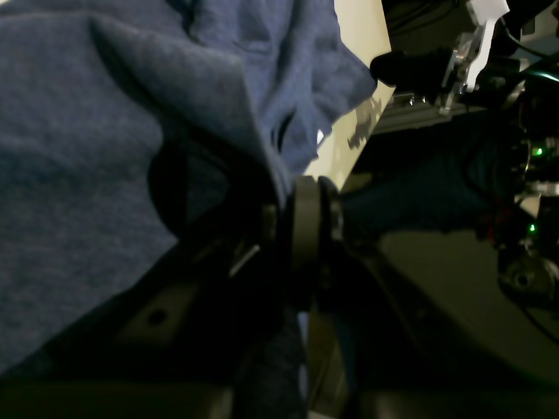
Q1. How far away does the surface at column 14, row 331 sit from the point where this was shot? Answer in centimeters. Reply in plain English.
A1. In camera coordinates, the surface at column 14, row 331 has a depth of 11.8 cm.

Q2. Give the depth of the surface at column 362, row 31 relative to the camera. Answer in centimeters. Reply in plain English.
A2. Along the camera's viewing axis, the surface at column 362, row 31 is 44.5 cm out.

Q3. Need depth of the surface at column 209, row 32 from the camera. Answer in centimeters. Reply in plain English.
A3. Looking through the camera, the surface at column 209, row 32 is about 19.6 cm away.

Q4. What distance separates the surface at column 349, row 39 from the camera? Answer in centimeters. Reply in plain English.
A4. Judging by eye, the surface at column 349, row 39 is 40.4 cm from the camera.

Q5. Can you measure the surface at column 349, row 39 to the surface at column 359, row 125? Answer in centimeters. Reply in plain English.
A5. The vector from the surface at column 349, row 39 to the surface at column 359, row 125 has a length of 11.1 cm.

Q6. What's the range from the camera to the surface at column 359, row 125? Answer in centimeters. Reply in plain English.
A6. The z-distance from the camera to the surface at column 359, row 125 is 40.9 cm.

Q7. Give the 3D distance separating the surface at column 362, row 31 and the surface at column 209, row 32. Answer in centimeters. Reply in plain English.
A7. As the crow flies, the surface at column 362, row 31 to the surface at column 209, row 32 is 33.2 cm.

